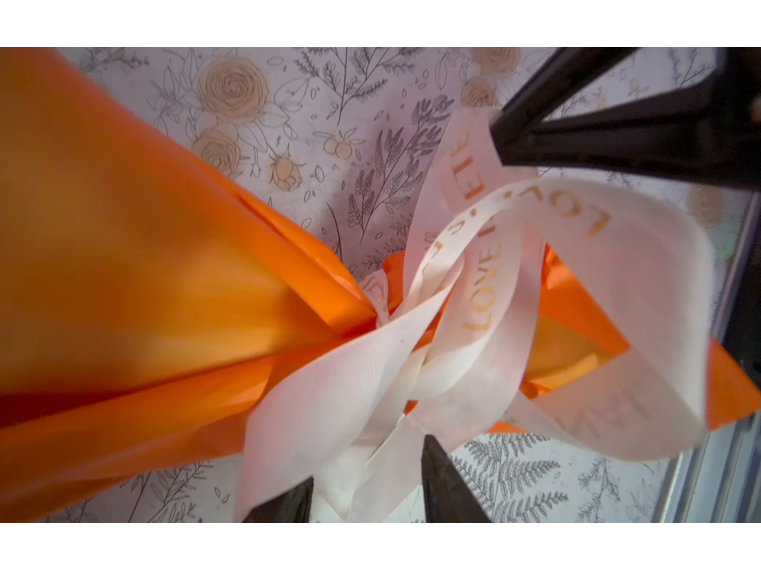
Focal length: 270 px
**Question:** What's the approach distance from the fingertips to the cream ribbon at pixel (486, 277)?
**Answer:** About 2.5 cm

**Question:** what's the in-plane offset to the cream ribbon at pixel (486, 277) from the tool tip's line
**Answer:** Right by 4.3 cm, then up by 5.1 cm

